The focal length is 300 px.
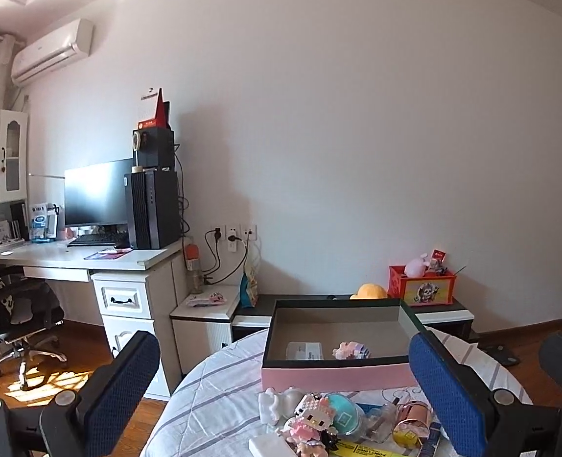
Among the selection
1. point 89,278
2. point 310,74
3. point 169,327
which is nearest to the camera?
point 89,278

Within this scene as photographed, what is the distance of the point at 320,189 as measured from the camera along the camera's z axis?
5.177 feet

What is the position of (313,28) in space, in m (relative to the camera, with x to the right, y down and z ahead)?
(0.183, -1.161, 1.464)

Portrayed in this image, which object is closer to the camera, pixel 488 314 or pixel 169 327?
pixel 169 327

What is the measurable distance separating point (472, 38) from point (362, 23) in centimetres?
75.7

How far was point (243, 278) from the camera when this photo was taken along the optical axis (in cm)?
144.8

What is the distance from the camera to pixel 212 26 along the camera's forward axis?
1498 millimetres

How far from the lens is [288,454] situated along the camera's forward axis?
0.874 ft

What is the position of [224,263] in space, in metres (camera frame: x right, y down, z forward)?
(-0.312, 0.190, 1.637)

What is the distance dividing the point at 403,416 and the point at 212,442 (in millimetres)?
240

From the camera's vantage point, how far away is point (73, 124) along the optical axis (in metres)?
1.635

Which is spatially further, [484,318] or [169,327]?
[484,318]

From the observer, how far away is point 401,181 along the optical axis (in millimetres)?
1541

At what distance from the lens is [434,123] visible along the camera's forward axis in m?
1.484

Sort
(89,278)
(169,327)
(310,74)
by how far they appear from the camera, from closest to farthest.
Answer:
(89,278)
(169,327)
(310,74)

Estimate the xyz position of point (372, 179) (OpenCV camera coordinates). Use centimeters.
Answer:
(48.7, -26.8, 155.1)

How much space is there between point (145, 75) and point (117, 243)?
1034 mm

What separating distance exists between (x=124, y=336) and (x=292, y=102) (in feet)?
4.736

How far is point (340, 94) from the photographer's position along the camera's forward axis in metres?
1.509

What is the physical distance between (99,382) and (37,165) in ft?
8.151

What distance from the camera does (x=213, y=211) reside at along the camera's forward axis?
1.631m

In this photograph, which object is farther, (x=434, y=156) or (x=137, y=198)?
(x=434, y=156)

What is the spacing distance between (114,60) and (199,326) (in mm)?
1764
